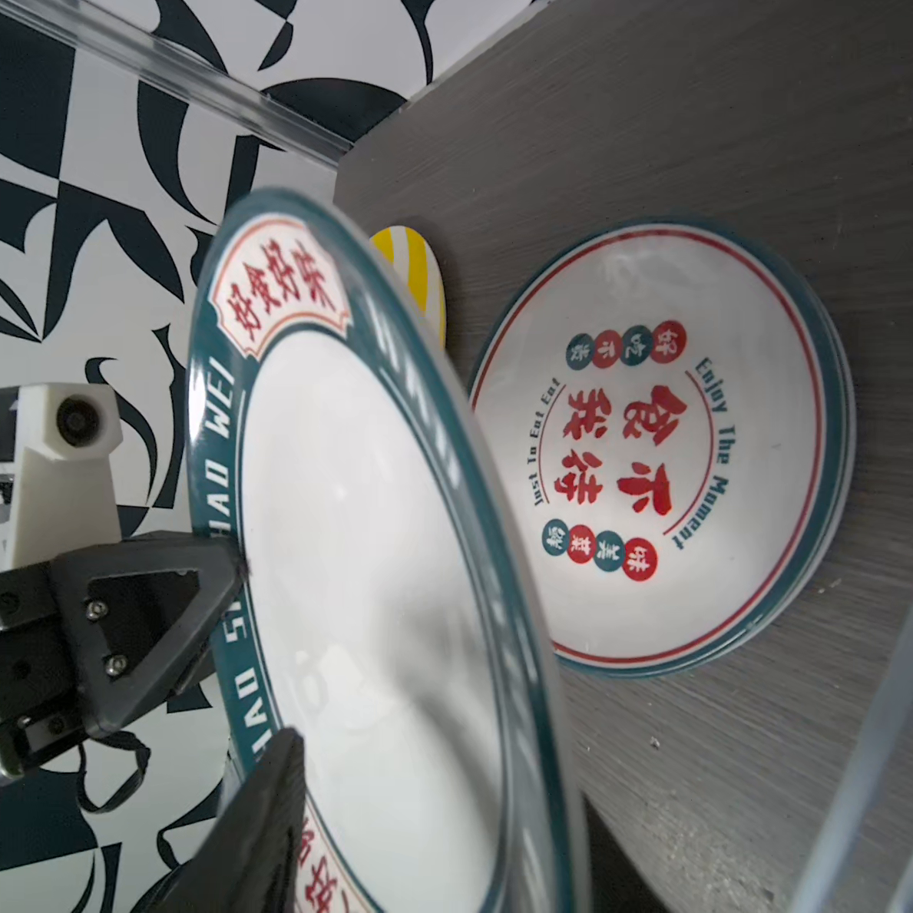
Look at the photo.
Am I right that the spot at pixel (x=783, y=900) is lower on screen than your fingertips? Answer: Yes.
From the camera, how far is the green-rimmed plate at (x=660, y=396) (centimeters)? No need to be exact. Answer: 25 centimeters.
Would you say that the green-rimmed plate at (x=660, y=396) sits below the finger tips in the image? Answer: No.
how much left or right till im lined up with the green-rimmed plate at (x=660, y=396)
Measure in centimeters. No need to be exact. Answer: Right: 11 centimeters.
